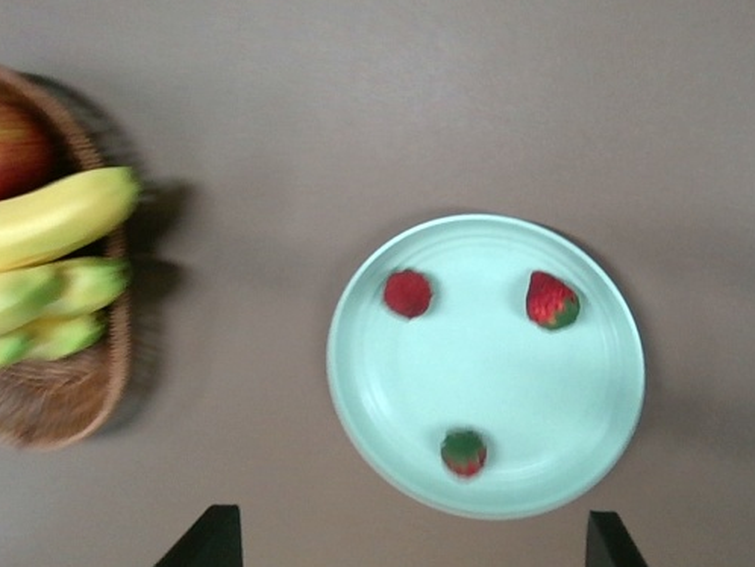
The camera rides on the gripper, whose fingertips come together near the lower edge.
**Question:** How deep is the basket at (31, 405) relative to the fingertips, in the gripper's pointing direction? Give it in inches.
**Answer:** 11.7 in more.

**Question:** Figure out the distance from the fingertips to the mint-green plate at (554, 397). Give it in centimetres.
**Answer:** approx 23.2 cm

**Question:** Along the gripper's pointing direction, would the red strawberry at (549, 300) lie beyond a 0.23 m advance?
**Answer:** no

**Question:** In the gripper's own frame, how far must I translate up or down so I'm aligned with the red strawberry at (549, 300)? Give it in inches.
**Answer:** Move 2.3 in up.

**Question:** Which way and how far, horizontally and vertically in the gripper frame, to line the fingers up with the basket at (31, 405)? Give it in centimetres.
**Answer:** The gripper should go 32.5 cm to the left and 3.1 cm down.

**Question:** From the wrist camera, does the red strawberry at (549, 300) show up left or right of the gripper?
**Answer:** Right, that's it.

